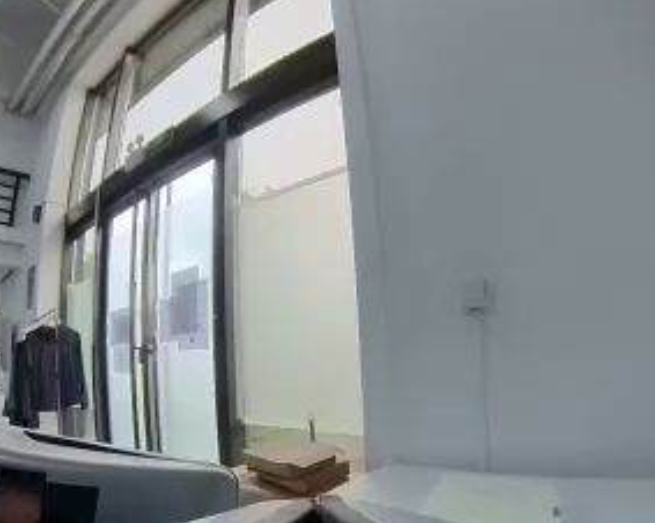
depth reading for the surface at (149, 322): 2.19 m
the surface at (440, 304) range from camera: 1.01 m
distance camera to the surface at (197, 42): 2.76 m
the surface at (306, 165) compared to the surface at (329, 313), nearer: the surface at (329, 313)
which farther the surface at (401, 436) vs the surface at (417, 45): the surface at (417, 45)
the surface at (401, 436) / the surface at (197, 42) distance: 3.30 m
dist the surface at (149, 322) to the surface at (440, 304): 1.97 m
